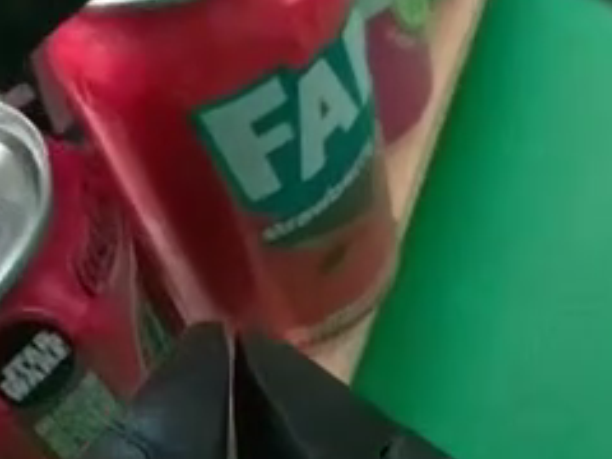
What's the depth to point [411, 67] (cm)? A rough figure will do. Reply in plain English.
In camera coordinates, point [411, 67] has a depth of 25 centimeters.
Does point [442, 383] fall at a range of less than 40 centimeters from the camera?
Yes
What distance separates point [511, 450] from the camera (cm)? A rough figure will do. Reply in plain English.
Point [511, 450] sits 26 centimeters from the camera.
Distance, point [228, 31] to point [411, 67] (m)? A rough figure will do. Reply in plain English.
Point [411, 67] lies at a distance from point [228, 31] of about 0.11 meters.
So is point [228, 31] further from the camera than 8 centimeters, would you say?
Yes
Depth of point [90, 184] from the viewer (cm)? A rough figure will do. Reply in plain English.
Point [90, 184] appears at a camera distance of 13 centimeters.
